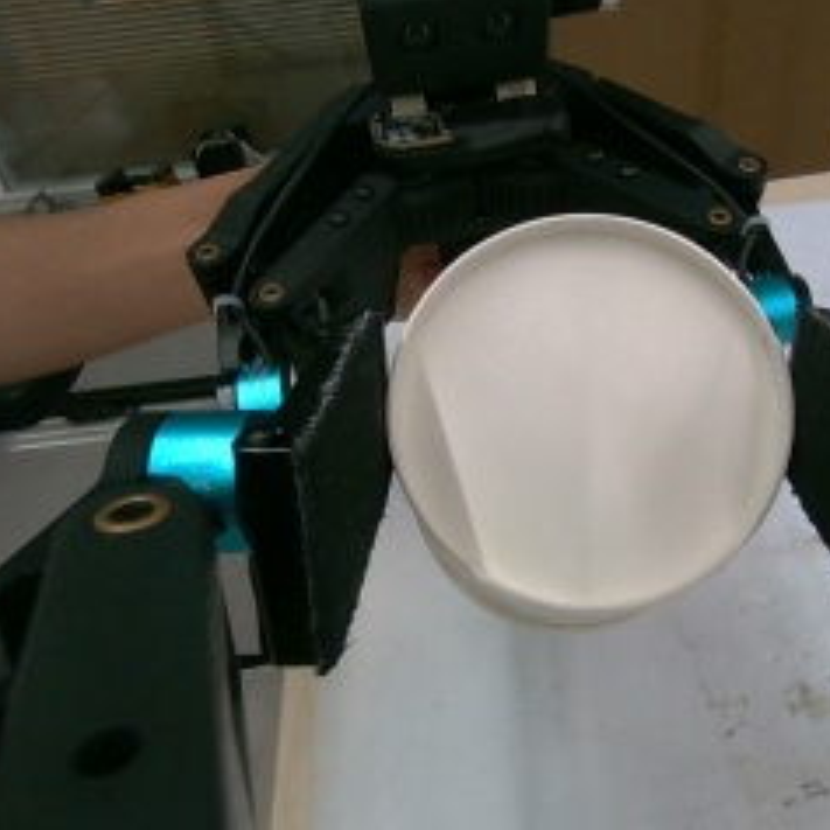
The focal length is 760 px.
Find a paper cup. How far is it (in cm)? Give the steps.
Location: (593, 383)
Endpoints: (499, 234), (677, 591)
Span in the image = √((677 − 499)² + (591 − 234)²) = 399 px
True span ≈ 5.3 cm
Depth = focal length × true span ÷ span in the image = 760 × 5.3 ÷ 399 = 10.1 cm
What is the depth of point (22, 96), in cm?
205.4
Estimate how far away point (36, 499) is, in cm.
138.6
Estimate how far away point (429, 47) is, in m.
0.181
